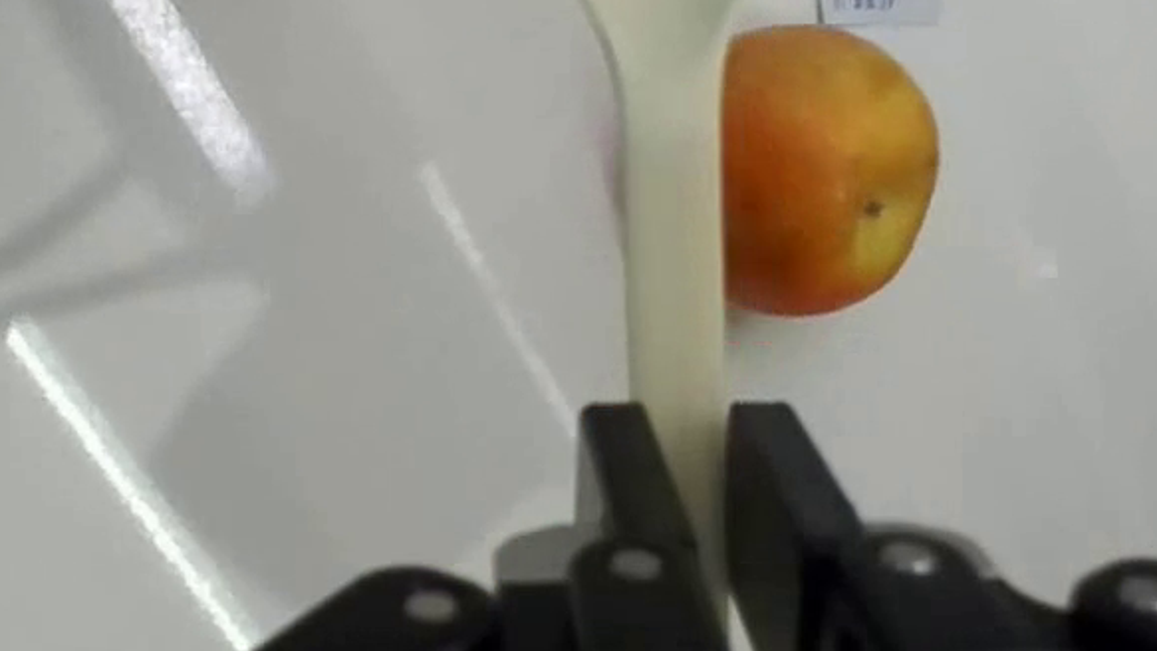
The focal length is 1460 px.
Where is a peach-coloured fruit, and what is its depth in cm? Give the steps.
Pixel: (832, 153)
Endpoints: (830, 28), (830, 310)
Apparent span = 310 − 28 = 282 px
True span ≈ 7.2 cm
Depth = focal length × true span ÷ apparent span = 1460 × 7.2 ÷ 282 = 37.3 cm
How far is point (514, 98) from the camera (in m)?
0.385
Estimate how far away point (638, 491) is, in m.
0.145
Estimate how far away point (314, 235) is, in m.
0.362
